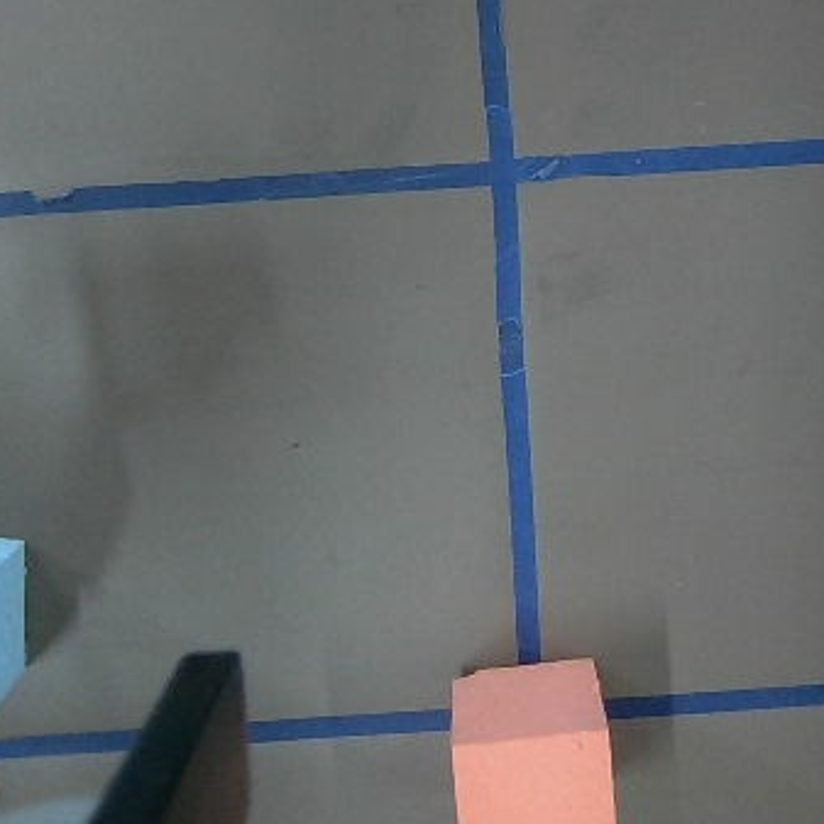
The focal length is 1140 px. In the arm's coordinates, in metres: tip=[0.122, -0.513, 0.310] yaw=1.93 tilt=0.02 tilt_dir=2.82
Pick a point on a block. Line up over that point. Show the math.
Block: at (529, 727)
Spot straight below the gripper: (518, 330)
Gap right in the image ≈ -0.001 m
Gap up in the image ≈ -0.153 m
Image right, in the arm's axes = (cos(yaw), sin(yaw)) = (cos(1.93), sin(1.93)) = (-0.352, 0.936)
Image up, in the arm's axes = (-sin(yaw), cos(yaw)) = (-0.936, -0.352)
Move = gap right × image right + gap up × image up = -0.001 × (-0.352, 0.936) + (-0.153) × (-0.936, -0.352) = (0.144, 0.053) m
Goal = tip + move = (0.122, -0.513) + (0.144, 0.053) = (0.266, -0.460) m
Distance to move = √(0.144² + 0.053²) = 0.153 m
Lined up before moving (within 0.02 m)? 0.153 ≥ 0.02, so no
